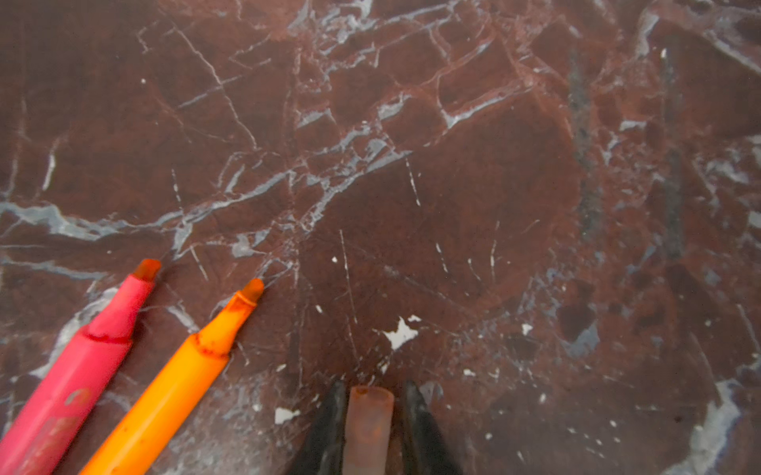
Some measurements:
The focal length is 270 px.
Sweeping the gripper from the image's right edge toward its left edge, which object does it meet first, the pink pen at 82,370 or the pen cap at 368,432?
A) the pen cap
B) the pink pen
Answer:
A
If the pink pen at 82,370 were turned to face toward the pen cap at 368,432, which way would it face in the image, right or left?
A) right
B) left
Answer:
A
